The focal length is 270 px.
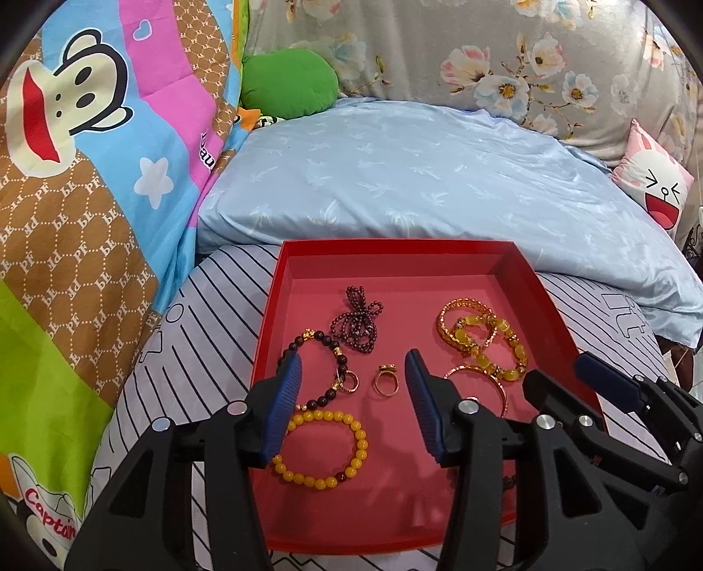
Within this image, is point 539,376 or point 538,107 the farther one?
point 538,107

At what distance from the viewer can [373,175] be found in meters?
0.37

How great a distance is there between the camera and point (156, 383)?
18.4 centimetres

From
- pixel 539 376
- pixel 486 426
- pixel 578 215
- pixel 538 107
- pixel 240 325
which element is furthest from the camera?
pixel 538 107

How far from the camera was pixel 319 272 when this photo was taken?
268 mm

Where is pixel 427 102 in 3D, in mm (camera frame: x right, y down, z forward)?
(277, -670, 795)

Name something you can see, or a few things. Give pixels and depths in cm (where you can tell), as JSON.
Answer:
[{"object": "cartoon quilt", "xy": [88, 176]}, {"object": "light blue pillow", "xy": [418, 176], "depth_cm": 37.4}, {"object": "gold ring", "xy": [385, 381]}, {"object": "pink cushion", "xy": [655, 189]}, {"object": "red tray", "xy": [396, 251], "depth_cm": 25.4}, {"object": "yellow bead bracelet", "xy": [323, 446]}]

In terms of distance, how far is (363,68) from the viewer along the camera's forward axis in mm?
723

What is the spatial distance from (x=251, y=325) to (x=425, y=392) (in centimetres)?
19.0

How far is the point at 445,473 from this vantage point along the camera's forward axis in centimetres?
14.4

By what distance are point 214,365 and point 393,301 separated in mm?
173

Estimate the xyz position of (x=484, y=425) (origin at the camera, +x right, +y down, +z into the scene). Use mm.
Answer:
(39, 41, 64)

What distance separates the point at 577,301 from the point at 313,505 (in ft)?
1.14

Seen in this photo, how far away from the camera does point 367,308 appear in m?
0.24

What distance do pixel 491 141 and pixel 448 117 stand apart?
194mm

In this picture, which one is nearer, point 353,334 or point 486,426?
point 486,426

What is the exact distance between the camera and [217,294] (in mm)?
262

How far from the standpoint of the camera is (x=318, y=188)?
331mm
